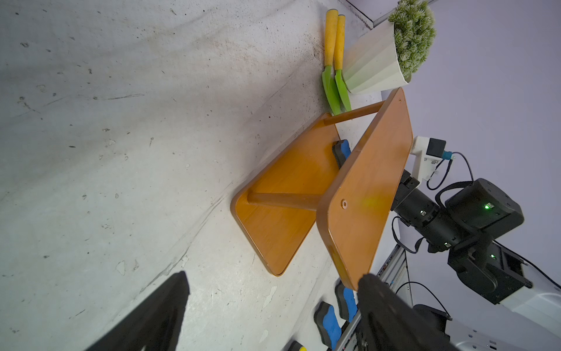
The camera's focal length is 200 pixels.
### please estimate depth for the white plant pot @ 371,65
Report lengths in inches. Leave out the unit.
16.8

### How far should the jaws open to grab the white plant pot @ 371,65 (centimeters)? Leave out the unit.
11.2

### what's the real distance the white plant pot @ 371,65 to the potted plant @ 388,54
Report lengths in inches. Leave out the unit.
1.5

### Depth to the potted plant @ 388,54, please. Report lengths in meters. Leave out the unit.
0.396

